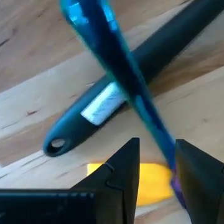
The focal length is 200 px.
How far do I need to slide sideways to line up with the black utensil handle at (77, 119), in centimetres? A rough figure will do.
Around 5cm left.
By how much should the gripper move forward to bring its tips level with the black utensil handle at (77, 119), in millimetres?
The black utensil handle at (77, 119) is 14mm ahead.
